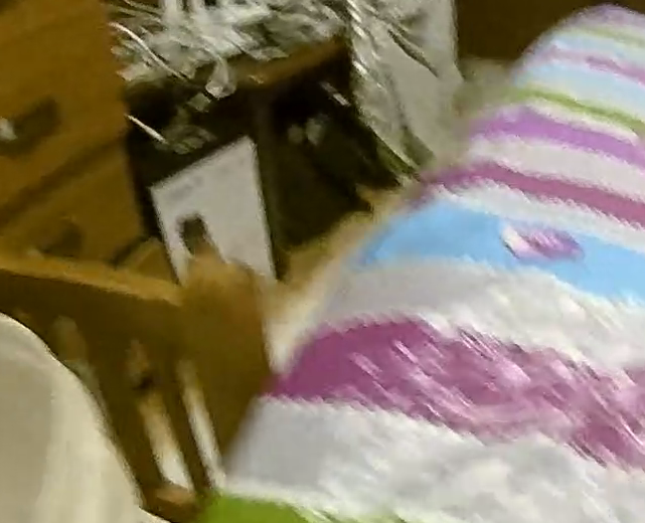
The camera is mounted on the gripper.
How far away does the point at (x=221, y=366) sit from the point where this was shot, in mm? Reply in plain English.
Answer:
From the lens, the point at (x=221, y=366) is about 285 millimeters away.
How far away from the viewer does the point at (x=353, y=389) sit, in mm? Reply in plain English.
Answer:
In this image, the depth of the point at (x=353, y=389) is roughly 246 millimeters.
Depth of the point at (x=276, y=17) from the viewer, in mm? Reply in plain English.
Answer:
The point at (x=276, y=17) appears at a camera distance of 1237 millimeters.
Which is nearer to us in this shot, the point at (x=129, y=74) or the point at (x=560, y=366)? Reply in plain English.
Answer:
Of the point at (x=129, y=74) and the point at (x=560, y=366), the one in front from the camera's view is the point at (x=560, y=366).
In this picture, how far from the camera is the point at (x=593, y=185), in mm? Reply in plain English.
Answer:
The distance between the camera and the point at (x=593, y=185) comes out to 399 millimeters.
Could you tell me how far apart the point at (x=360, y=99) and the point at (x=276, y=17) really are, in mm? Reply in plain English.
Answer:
From the point at (x=360, y=99) to the point at (x=276, y=17) it is 259 millimeters.
